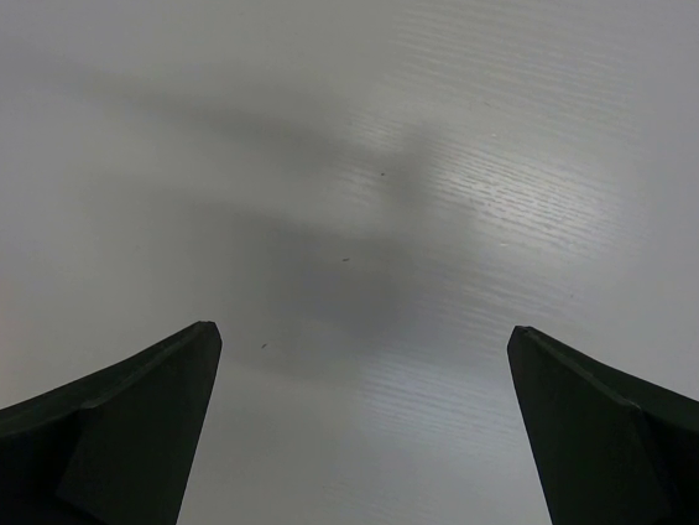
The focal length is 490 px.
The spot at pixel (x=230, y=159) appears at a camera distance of 0.256 m.
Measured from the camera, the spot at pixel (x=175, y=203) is 0.264 m away.
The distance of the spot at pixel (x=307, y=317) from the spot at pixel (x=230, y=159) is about 0.093 m.
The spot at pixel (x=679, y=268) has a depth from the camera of 0.241 m.
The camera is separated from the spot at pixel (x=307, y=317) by 0.268 m.
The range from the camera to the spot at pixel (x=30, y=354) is 0.290 m.
